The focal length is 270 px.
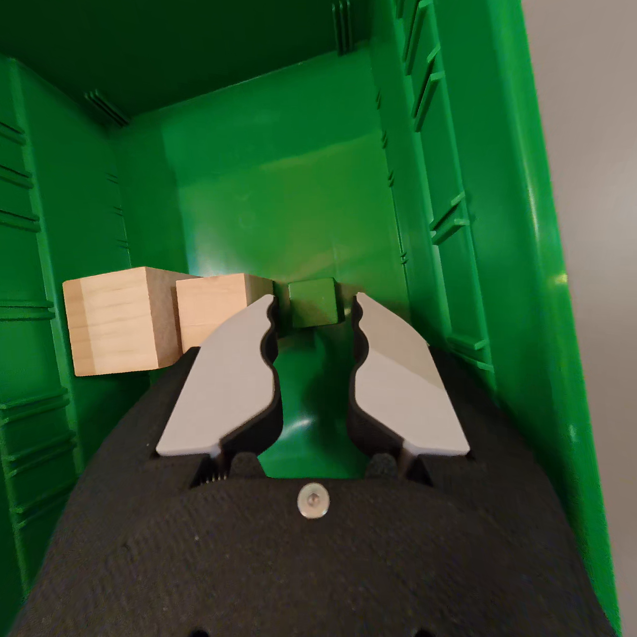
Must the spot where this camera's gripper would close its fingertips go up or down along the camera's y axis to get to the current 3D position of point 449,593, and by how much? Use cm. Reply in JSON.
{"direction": "down", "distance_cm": 5.0}

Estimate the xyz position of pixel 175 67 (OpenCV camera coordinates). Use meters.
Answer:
(-0.084, -0.147, 0.157)

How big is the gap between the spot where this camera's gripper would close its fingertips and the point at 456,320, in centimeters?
6.9

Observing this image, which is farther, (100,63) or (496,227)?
(100,63)

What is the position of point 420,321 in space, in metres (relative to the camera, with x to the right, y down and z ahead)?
(0.054, 0.002, 0.142)

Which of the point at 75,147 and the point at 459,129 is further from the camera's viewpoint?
the point at 75,147

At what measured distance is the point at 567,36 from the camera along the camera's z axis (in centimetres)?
14.4

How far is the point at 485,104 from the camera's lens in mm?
67

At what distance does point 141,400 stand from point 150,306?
0.230 ft

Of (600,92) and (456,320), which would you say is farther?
(600,92)

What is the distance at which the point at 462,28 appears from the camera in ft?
0.232

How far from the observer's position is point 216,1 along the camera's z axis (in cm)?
13.0

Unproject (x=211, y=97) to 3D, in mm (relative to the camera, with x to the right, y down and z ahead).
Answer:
(-70, -145, 175)

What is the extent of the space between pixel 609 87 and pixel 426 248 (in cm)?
14.2

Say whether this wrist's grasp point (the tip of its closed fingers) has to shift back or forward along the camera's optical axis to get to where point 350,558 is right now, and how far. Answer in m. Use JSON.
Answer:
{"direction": "back", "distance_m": 0.101}

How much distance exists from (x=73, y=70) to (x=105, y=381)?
0.583 ft

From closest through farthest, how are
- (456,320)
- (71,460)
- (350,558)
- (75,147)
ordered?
(350,558), (456,320), (71,460), (75,147)

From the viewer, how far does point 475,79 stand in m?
0.069

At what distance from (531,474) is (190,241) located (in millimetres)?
200

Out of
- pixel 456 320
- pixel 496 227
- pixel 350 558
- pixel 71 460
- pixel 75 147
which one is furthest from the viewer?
pixel 75 147

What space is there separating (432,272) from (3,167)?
0.210 m

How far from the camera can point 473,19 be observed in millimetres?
66

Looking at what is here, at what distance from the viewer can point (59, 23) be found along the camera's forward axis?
130 millimetres

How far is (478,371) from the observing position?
9.0cm

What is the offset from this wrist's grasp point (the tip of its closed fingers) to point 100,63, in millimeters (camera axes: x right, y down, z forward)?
(-120, -132, 5)

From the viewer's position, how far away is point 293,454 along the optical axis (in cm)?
17.2

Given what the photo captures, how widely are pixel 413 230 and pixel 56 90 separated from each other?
0.223 metres
